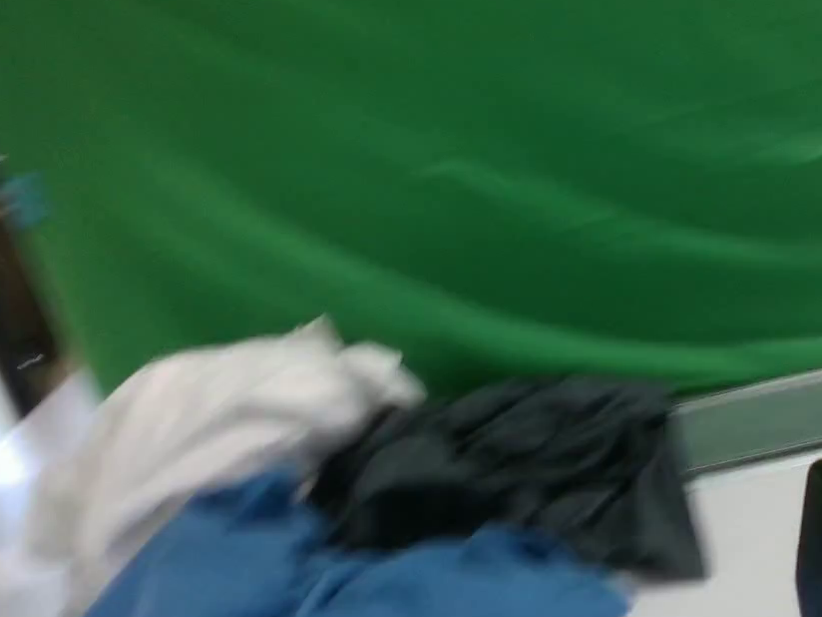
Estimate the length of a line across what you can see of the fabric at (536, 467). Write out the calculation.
True size ≈ 21.9 cm
Edges: (342, 449), (681, 482)
Size in pixels = √((681 − 342)² + (482 − 449)²) = 341 px
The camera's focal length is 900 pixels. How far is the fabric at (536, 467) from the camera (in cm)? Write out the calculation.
Depth = focal length × true size ÷ size in pixels = 900 × 21.9 ÷ 341 = 57.8 cm
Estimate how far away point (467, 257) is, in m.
0.656
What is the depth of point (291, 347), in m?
0.589
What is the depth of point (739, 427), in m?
0.626
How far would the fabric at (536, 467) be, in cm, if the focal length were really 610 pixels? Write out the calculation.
Depth = focal length × true size ÷ size in pixels = 610 × 21.9 ÷ 341 = 39.2 cm
